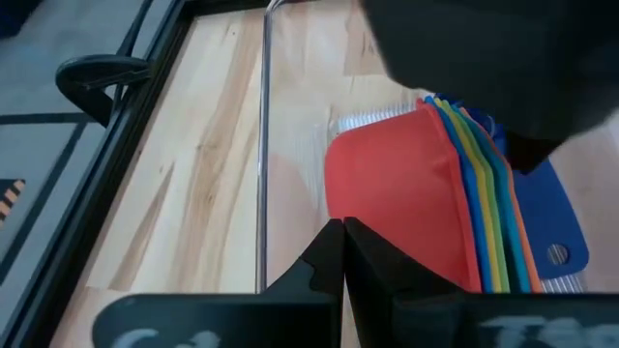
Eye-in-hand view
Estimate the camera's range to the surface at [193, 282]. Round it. 21 cm.
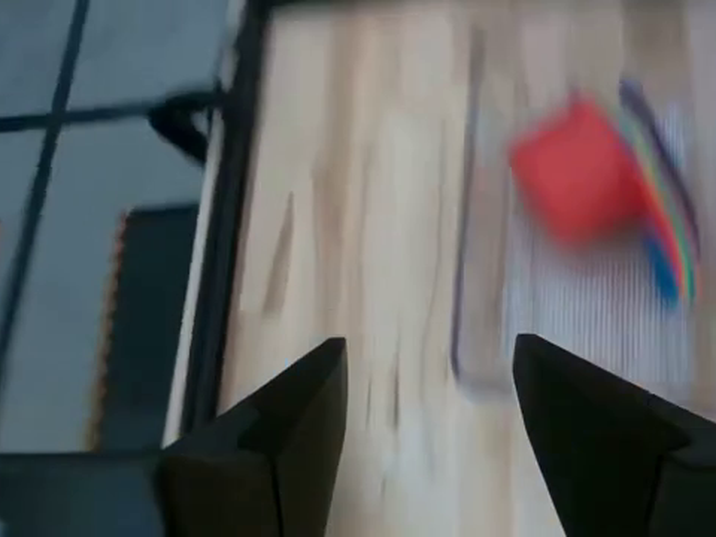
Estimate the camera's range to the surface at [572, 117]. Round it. 28 cm.
